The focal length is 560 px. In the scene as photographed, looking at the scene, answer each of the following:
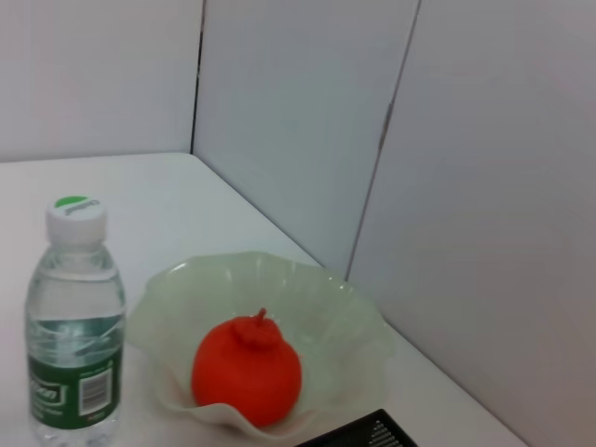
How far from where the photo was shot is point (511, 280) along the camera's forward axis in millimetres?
465

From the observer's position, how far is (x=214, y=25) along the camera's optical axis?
2.623 ft

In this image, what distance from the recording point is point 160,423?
1.395ft

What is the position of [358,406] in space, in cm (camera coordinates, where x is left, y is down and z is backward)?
(-4.1, 13.7, -42.9)

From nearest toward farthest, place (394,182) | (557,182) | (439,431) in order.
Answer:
(557,182)
(439,431)
(394,182)

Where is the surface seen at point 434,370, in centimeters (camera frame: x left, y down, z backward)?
(-12.3, 13.8, -53.9)

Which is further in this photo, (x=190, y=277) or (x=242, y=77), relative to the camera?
(x=242, y=77)

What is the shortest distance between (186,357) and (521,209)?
299 mm

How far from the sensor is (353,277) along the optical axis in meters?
0.629

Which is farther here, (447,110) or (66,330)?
(447,110)

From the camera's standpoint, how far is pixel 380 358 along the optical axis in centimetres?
46.5

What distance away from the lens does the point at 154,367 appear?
408mm

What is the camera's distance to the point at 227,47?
0.780 meters

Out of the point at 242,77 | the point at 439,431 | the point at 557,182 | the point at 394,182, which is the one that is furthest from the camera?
the point at 242,77

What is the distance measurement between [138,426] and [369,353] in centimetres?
19.1

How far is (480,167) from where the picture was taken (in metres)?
0.474

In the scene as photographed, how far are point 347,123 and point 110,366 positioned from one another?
1.154 ft

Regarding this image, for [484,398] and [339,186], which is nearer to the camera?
[484,398]

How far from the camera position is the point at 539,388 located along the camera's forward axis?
45.9 centimetres

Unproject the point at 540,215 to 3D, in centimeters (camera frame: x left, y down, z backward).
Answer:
(-18.1, -0.7, -43.7)

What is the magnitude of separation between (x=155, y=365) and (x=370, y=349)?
0.179m

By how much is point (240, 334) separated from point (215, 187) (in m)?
0.415

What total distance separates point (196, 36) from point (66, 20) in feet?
0.581
